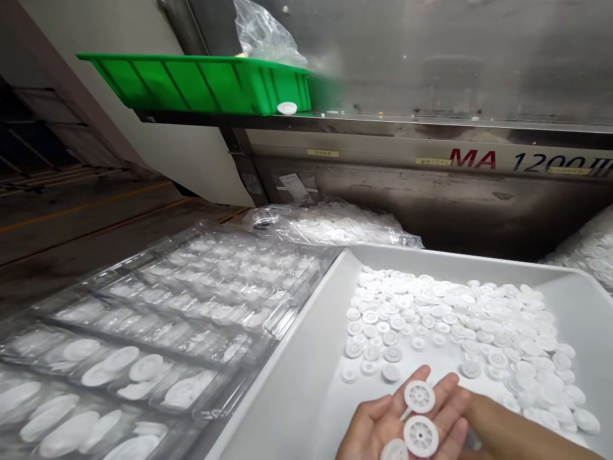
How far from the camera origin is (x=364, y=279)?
1.443 ft

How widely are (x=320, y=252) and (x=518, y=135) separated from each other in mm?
491

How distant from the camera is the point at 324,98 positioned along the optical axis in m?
0.420

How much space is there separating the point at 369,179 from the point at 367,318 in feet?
1.302

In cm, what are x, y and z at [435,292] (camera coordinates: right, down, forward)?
(25.2, 17.1, 37.4)

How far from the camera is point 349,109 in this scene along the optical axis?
40.9 cm

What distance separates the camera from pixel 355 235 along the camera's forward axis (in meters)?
0.435

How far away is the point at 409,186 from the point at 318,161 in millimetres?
229

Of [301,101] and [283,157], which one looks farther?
[283,157]

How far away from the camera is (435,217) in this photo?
0.514 m

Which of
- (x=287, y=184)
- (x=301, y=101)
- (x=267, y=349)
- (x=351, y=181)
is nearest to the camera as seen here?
(x=267, y=349)

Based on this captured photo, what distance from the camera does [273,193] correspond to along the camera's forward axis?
2.154 ft

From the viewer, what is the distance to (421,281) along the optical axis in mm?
396

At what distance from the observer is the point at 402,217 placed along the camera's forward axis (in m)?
0.572

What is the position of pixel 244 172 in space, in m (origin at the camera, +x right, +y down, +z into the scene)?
(-0.149, -0.199, 0.643)

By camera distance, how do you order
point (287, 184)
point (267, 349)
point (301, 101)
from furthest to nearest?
point (287, 184)
point (301, 101)
point (267, 349)

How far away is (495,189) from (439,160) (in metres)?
0.157

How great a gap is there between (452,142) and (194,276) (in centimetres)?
59.6

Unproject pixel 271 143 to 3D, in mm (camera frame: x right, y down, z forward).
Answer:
(-73, -267, 558)

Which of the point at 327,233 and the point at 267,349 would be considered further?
the point at 327,233

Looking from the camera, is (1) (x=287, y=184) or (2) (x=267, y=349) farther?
(1) (x=287, y=184)

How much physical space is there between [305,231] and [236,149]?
324 mm

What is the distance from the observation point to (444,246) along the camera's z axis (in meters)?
0.595
